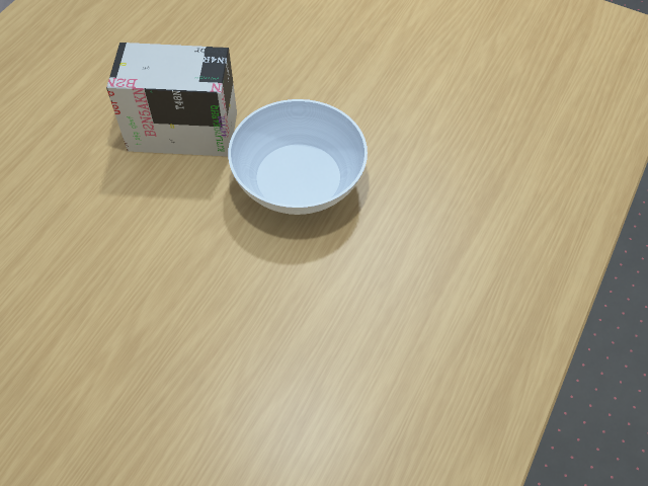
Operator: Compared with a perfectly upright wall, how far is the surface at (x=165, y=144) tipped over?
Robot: 0 degrees
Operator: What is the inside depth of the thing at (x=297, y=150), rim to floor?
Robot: 0.035 metres
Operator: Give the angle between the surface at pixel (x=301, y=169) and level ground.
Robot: 0 degrees
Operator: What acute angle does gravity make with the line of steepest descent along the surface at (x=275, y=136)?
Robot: 38 degrees
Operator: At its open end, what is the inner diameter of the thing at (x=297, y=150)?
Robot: 0.109 metres
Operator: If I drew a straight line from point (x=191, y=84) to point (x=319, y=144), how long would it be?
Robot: 0.124 metres
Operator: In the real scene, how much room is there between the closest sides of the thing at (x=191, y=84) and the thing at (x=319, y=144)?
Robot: 0.010 metres
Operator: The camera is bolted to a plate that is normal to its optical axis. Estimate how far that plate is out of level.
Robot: 32 degrees
